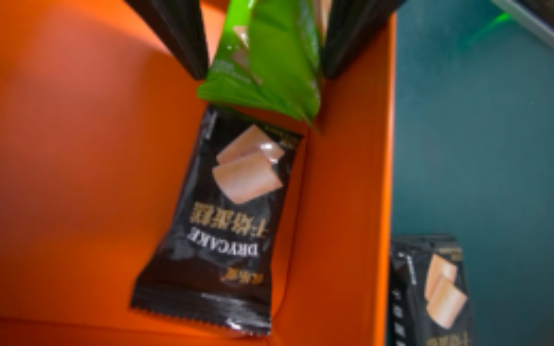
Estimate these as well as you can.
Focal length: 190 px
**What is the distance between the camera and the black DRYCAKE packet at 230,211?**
8.2 centimeters.

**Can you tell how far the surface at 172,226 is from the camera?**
8.1 centimeters.

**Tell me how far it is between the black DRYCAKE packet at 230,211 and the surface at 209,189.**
1.2 centimeters.

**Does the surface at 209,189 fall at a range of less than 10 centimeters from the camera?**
Yes.

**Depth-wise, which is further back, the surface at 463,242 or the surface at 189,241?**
The surface at 463,242.

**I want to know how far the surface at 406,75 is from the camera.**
14.9 centimeters.

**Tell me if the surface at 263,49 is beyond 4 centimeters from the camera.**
Yes.

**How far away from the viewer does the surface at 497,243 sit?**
14.7 centimeters.

